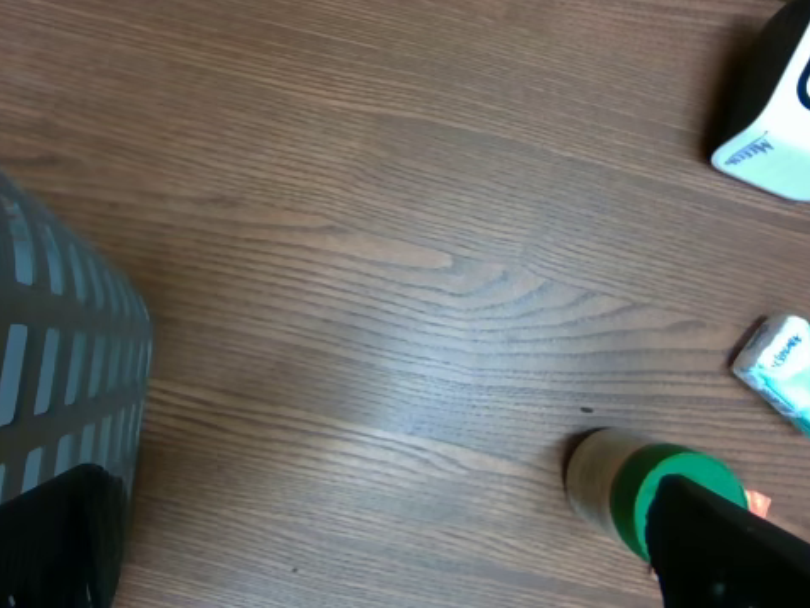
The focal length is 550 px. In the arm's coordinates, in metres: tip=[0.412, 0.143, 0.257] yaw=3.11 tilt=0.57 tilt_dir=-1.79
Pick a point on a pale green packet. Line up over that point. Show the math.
Pale green packet: at (790, 364)
Where the gripper would land: (332, 397)
Gap right in the image: about 0.300 m
Gap up in the image: about 0.025 m
Image right, in the arm's axes = (cos(yaw), sin(yaw)) = (cos(3.11), sin(3.11)) = (-1.000, 0.032)
Image up, in the arm's axes = (-sin(yaw), cos(yaw)) = (-0.032, -1.000)
Move = gap right * image right + gap up * image up = 0.300 * (-1.000, 0.032) + 0.025 * (-0.032, -1.000) = (-0.301, -0.015) m
Target = tip + move = (0.412, 0.143) + (-0.301, -0.015) = (0.111, 0.128) m
Length of the move = sqrt((-0.301)^2 + (-0.015)^2) = 0.301 m
Lined up already (within 0.02 m)? 0.301 >= 0.02, so no
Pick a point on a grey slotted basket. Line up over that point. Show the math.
Grey slotted basket: at (43, 427)
Where the gripper would land: (332, 397)
Gap right in the image: about -0.097 m
Gap up in the image: about 0.002 m
Image right, in the arm's axes = (cos(yaw), sin(yaw)) = (cos(3.11), sin(3.11)) = (-1.000, 0.032)
Image up, in the arm's axes = (-sin(yaw), cos(yaw)) = (-0.032, -1.000)
Move = gap right * image right + gap up * image up = -0.097 * (-1.000, 0.032) + 0.002 * (-0.032, -1.000) = (0.097, -0.005) m
Target = tip + move = (0.412, 0.143) + (0.097, -0.005) = (0.509, 0.138) m
Length of the move = sqrt(0.097^2 + (-0.005)^2) = 0.097 m
Lined up already (within 0.02 m)? 0.097 >= 0.02, so no
